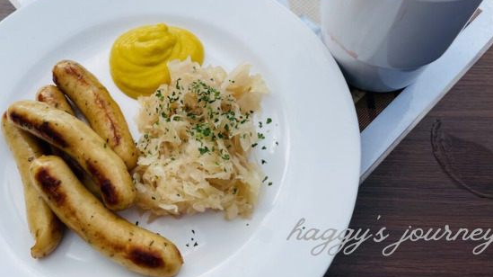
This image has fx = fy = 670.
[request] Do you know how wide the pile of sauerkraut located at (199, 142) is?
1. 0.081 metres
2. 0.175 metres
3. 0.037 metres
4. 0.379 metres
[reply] 1
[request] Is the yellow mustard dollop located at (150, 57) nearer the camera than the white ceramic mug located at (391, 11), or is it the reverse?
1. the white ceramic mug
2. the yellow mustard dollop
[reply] 1
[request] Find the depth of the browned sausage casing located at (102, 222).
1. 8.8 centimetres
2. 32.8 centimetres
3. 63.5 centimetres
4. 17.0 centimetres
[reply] 2
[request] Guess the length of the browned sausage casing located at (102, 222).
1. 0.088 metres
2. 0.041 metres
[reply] 1
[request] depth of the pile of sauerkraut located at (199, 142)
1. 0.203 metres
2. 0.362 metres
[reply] 2
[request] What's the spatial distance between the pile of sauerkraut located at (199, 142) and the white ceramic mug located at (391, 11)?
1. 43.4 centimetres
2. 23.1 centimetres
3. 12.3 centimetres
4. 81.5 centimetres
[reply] 3
